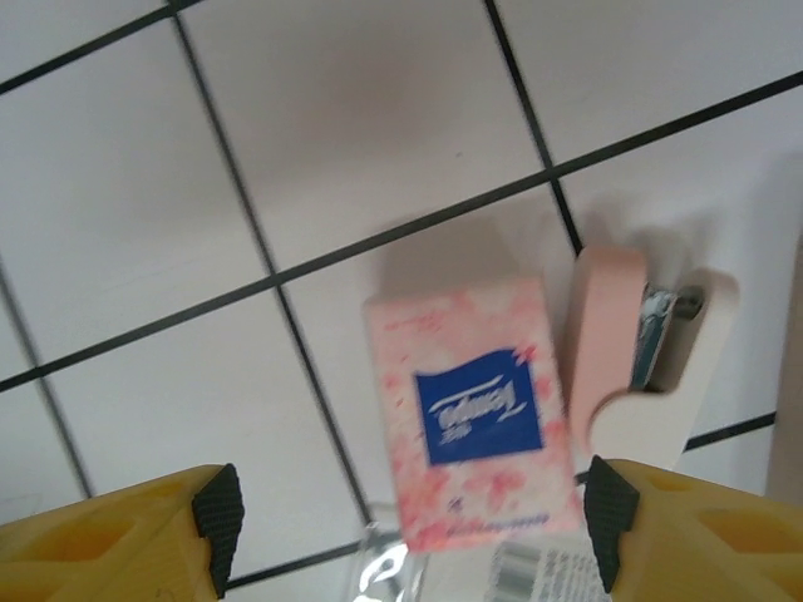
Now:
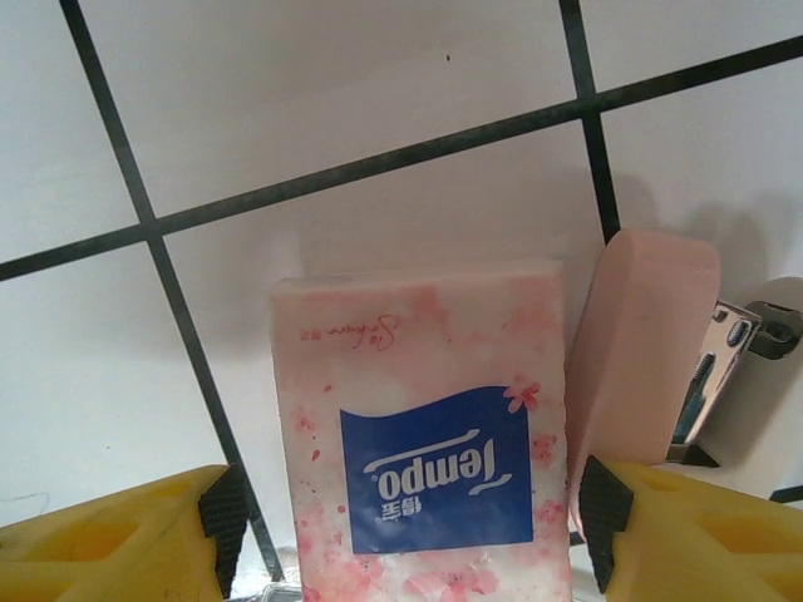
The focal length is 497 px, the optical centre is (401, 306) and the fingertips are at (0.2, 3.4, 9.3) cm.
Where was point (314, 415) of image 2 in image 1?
[396, 377]
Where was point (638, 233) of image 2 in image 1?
[591, 248]
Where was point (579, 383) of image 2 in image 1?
[564, 345]
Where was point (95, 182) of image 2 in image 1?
[240, 251]
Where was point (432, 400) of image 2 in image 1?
[469, 360]
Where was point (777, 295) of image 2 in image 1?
[695, 279]
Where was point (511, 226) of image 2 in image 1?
[511, 253]
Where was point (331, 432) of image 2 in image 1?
[408, 386]
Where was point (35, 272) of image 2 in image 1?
[197, 317]
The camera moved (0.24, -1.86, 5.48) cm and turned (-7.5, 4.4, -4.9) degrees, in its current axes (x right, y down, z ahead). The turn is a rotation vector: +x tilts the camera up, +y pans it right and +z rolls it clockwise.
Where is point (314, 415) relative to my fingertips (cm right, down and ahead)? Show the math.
Same point in image 1: (396, 377)
Lens distortion: small
Corrected for the turn = (396, 377) rotated by (7.5, -4.4, 4.9) degrees = (355, 309)
Parallax in y = 309 - 415 = -106 px
Pixels from centre = 309 - 306 = 3 px
Depth = (focal length × move down - pixels from centre × move ahead) / parallax = (497 × (-1.86) - 3 × 5.48) / (-106) = (-924.42 - 16.44) / (-106) = -940.86 / (-106) = 8.9 cm
Right of the camera = (x - centre x) × depth / focal length = (314 - 401) × 8.9 / 497 = -1.6 cm
Down from the camera = (y - centre y) × depth / focal length = (415 - 306) × 8.9 / 497 = 2.0 cm
From the fingertips = (right, down, depth) - fingertips = (-1.6, 2.0, 8.9) - (0.2, 3.4, 9.3) = (-1.8, -1.4, -0.4) cm
Between the fingers? maybe
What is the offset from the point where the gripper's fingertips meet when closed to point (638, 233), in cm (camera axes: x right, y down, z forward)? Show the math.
Same point in image 1: (591, 248)
Lens distortion: small
Corrected for the turn = (591, 248) rotated by (7.5, -4.4, 4.9) degrees = (559, 198)
Parallax in x = 559 - 638 = -79 px
Pixels from centre = 559 - 401 = 158 px
Depth = (focal length × move right - pixels from centre × move ahead) / parallax = (497 × 0.24 - 158 × 5.48) / (-79) = (119.28 - 865.84) / (-79) = -746.56 / (-79) = 9.5 cm
Right of the camera = (x - centre x) × depth / focal length = (638 - 401) × 9.5 / 497 = 4.5 cm
Down from the camera = (y - centre y) × depth / focal length = (233 - 306) × 9.5 / 497 = -1.4 cm
From the fingertips = (right, down, depth) - fingertips = (4.5, -1.4, 9.5) - (0.2, 3.4, 9.3) = (4.3, -4.8, 0.2) cm
Between the fingers? no
